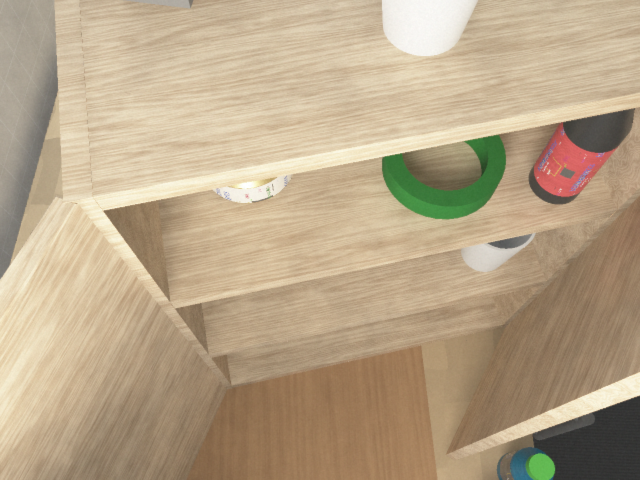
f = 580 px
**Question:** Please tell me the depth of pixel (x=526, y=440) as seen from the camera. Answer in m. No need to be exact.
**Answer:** Roughly 0.79 m.

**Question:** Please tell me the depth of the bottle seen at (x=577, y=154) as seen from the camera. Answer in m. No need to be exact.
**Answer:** Roughly 0.45 m.

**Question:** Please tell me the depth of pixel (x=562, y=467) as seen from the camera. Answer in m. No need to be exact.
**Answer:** Roughly 1.64 m.

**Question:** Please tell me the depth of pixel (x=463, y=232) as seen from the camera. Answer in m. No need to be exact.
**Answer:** Roughly 0.51 m.

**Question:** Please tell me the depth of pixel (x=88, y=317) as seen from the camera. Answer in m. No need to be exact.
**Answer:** Roughly 0.37 m.

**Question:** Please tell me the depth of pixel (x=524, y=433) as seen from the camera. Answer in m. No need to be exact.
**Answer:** Roughly 0.51 m.

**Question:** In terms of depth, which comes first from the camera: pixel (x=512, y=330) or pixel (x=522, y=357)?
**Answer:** Pixel (x=522, y=357).

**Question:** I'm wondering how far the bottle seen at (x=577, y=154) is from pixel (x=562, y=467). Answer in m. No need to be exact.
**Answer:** Roughly 1.46 m.

